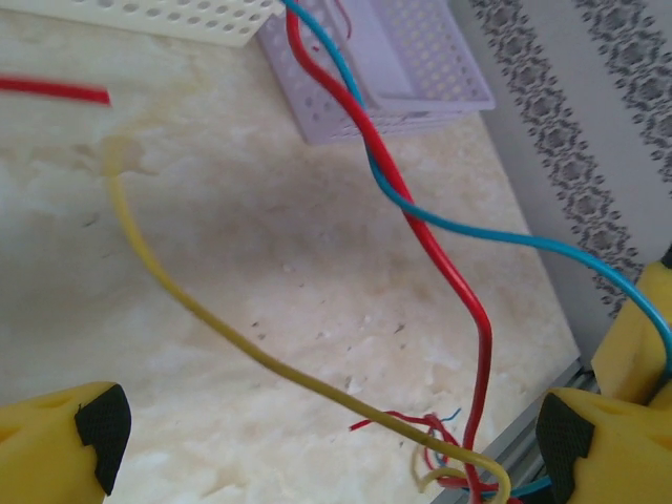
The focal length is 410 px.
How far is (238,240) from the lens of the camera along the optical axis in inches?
10.83

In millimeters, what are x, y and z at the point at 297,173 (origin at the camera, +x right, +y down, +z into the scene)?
(-25, -66, 335)

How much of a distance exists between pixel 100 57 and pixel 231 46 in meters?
0.112

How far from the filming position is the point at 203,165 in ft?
0.909

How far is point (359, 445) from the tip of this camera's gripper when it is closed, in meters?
0.212

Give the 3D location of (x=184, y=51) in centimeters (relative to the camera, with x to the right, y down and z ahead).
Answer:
(-10.6, -14.9, 30.0)

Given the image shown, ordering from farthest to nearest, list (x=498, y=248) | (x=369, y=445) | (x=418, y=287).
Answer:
(x=498, y=248) > (x=418, y=287) > (x=369, y=445)

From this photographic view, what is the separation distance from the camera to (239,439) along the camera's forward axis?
22.9 centimetres

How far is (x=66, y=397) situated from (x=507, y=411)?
43.2 centimetres

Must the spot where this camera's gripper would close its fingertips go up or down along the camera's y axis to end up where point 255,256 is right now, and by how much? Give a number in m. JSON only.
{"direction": "up", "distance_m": 0.033}

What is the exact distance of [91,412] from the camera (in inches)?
3.19

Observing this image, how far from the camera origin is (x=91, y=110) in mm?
238

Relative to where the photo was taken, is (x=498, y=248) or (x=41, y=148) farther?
(x=498, y=248)

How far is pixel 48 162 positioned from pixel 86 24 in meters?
0.104

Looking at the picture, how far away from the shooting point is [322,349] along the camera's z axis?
290 mm

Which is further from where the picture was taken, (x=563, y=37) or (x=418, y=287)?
(x=563, y=37)

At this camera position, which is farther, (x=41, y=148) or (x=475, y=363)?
(x=475, y=363)

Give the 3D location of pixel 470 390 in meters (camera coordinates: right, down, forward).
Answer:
(0.135, 0.128, 0.390)

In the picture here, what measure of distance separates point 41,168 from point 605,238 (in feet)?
2.339

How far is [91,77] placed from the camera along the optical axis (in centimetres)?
24.5

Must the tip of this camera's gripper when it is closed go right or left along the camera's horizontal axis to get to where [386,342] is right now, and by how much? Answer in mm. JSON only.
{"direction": "right", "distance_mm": 46}

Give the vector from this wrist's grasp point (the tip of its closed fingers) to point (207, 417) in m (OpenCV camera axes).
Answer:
(-0.066, 0.053, 0.128)

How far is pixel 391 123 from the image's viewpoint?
38.3 cm

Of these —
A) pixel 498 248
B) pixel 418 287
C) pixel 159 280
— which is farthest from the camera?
pixel 498 248

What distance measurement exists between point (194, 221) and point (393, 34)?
406 mm

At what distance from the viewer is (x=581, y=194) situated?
649mm

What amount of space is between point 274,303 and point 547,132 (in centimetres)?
60.9
